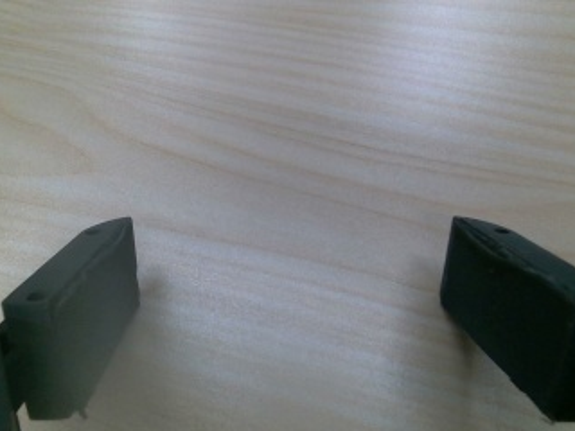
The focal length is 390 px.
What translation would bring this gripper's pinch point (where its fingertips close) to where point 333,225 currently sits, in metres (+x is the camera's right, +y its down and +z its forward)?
(0.014, -0.003, 0.006)

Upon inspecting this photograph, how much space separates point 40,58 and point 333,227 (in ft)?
0.424

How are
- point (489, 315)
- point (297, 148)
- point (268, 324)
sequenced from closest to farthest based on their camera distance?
point (489, 315) → point (268, 324) → point (297, 148)

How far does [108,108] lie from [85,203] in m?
0.039

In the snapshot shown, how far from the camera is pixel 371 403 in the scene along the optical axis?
0.095 metres

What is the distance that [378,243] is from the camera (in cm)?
11.7

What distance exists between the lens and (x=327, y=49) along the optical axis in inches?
6.08

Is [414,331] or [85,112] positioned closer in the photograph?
[414,331]

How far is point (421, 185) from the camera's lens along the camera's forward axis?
0.420ft

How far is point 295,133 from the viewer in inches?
5.30

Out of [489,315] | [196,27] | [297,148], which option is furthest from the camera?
[196,27]

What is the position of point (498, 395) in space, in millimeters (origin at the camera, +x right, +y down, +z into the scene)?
(51, 44, 99)

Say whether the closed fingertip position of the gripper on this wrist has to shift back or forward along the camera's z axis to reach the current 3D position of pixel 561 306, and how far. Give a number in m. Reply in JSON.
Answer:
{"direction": "back", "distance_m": 0.049}

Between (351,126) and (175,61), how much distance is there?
0.071 metres

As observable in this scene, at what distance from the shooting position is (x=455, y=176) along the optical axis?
0.428ft

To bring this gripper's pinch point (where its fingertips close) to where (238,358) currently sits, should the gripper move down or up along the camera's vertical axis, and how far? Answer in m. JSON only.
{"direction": "down", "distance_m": 0.030}

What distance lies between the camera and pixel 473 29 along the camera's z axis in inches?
6.43

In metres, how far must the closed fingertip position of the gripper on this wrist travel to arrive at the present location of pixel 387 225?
0.031

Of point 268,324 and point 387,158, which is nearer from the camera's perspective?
point 268,324

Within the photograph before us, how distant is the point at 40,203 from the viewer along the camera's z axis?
0.114 metres

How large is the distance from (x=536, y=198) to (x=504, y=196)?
0.033 ft

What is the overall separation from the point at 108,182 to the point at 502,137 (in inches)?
5.21

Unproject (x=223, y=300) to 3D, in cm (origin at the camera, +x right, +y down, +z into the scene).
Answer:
(-1.7, 2.3, 10.4)

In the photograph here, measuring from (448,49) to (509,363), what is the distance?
12.5cm

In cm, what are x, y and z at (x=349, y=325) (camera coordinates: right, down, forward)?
(1.6, 2.9, 10.4)

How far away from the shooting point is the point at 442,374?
0.329 feet

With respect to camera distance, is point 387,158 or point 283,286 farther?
point 387,158
